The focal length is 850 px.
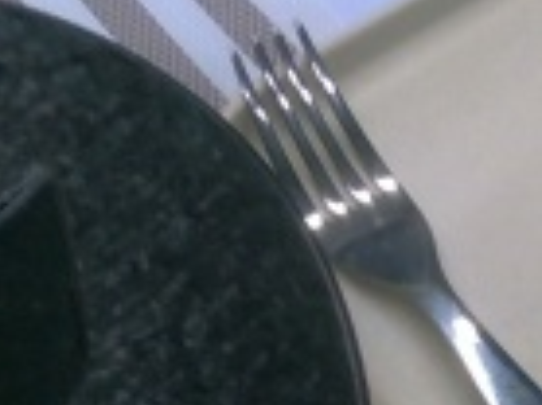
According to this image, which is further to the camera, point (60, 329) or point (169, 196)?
point (169, 196)

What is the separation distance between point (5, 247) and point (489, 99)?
155mm

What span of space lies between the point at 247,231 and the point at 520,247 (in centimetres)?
6.3

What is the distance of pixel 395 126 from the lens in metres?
0.206

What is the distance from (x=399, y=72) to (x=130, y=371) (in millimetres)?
101

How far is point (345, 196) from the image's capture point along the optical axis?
19.3 cm

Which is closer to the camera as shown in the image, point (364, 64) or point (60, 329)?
point (60, 329)

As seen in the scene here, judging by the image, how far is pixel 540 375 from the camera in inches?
6.69

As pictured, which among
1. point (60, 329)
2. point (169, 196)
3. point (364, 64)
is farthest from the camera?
point (364, 64)

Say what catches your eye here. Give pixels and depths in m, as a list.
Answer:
- fork [442,286]: 0.179 m

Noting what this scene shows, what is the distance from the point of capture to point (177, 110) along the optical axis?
184mm

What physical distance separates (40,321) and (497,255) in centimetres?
12.5

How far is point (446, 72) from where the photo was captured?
21.5 centimetres

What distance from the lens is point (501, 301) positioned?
0.180 m

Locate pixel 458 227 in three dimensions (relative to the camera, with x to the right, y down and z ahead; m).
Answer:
(0.043, 0.006, 0.190)

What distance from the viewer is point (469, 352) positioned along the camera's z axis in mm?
170

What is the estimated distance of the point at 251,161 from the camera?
17.6cm

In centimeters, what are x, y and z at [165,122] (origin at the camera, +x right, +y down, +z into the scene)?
(-2.0, -1.6, 18.4)
